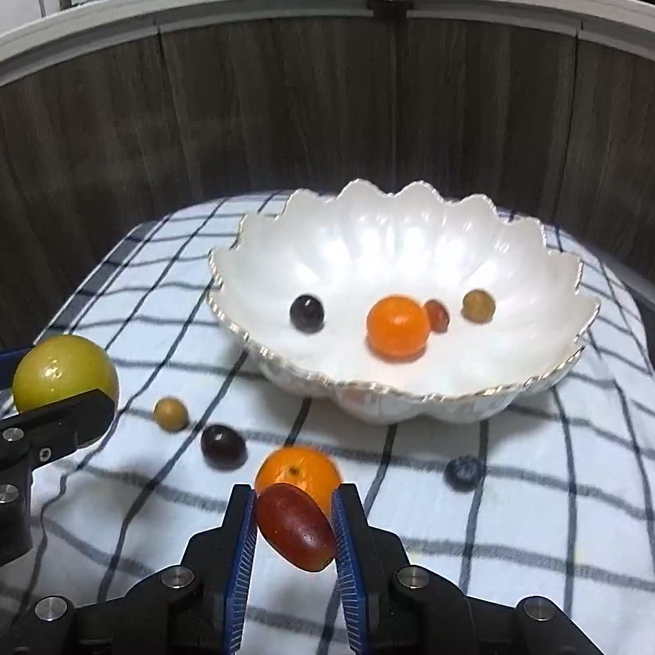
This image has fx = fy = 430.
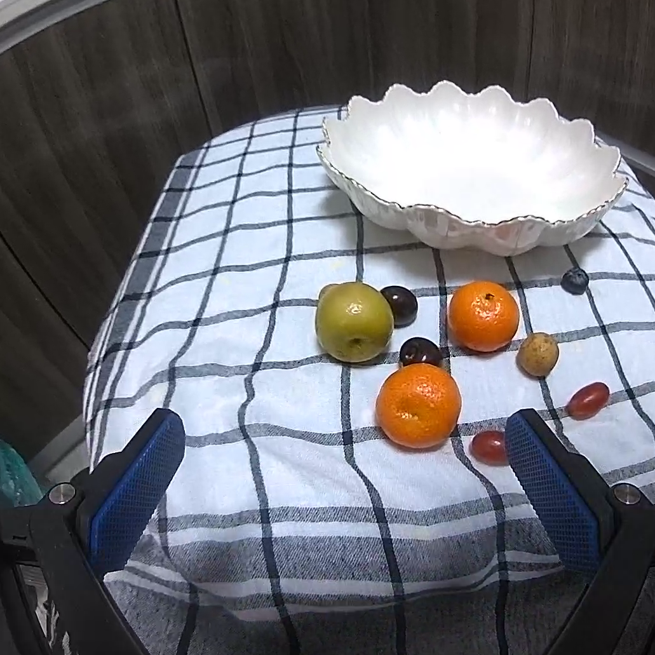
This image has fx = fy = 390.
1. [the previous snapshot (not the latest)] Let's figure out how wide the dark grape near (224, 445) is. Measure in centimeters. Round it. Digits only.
3
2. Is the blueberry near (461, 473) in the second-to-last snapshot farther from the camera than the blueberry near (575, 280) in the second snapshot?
Nope
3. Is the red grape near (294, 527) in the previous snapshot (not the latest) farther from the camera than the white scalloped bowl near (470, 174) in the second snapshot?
Nope
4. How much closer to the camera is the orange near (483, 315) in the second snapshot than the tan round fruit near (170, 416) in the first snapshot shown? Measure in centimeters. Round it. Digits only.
5
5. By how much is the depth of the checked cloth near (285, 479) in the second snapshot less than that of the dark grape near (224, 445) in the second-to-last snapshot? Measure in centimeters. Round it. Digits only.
5
